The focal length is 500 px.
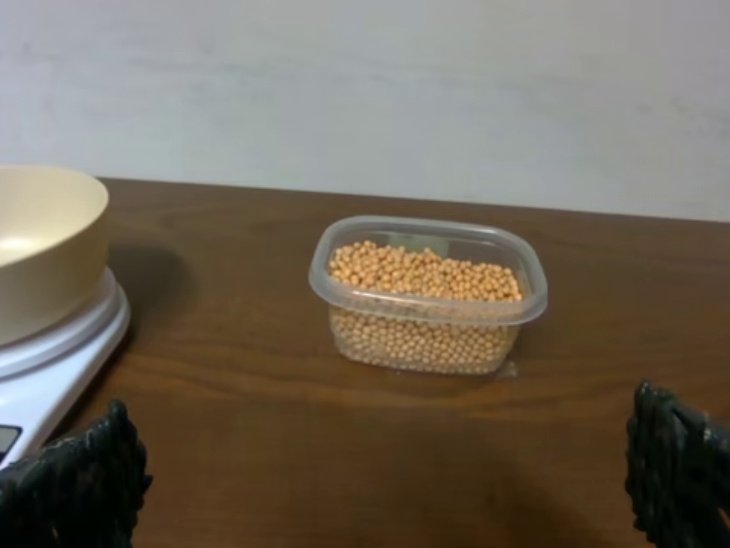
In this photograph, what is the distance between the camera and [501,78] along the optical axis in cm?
53.5

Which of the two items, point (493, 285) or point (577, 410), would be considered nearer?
point (577, 410)

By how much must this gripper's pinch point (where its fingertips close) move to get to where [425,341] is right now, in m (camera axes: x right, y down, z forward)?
(0.038, 0.010, 0.231)

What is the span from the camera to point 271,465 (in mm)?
284

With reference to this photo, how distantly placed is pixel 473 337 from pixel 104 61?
511 millimetres

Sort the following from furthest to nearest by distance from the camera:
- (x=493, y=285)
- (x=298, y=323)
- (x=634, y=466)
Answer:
1. (x=298, y=323)
2. (x=493, y=285)
3. (x=634, y=466)

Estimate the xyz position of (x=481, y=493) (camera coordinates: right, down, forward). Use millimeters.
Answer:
(65, 122, 272)

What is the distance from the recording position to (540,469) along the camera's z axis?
0.943 ft

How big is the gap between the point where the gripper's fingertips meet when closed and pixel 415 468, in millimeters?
208

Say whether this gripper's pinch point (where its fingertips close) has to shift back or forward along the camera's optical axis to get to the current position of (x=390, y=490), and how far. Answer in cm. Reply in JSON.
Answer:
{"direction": "forward", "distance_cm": 17.7}

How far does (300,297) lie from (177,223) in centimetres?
19.8

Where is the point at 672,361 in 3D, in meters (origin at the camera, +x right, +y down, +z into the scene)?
(0.237, 0.067, 0.373)

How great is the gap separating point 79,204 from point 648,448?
1.292 feet

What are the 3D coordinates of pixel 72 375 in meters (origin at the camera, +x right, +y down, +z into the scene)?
(-0.180, 0.062, 0.305)

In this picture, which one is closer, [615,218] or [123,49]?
[123,49]

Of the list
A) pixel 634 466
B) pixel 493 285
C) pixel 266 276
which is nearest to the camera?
pixel 634 466

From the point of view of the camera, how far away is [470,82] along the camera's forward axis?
0.540m

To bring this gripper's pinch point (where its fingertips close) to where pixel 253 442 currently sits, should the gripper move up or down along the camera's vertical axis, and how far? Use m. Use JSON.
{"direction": "down", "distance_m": 0.066}

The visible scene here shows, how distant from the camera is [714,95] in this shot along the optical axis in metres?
0.531

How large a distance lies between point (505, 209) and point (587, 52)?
0.623ft

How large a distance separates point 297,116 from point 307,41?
0.082 m

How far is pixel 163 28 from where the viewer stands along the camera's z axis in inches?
20.77

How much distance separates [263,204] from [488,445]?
0.390 m

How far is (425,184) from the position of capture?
608mm

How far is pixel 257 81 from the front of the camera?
0.552m

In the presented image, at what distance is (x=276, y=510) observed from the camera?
260 mm
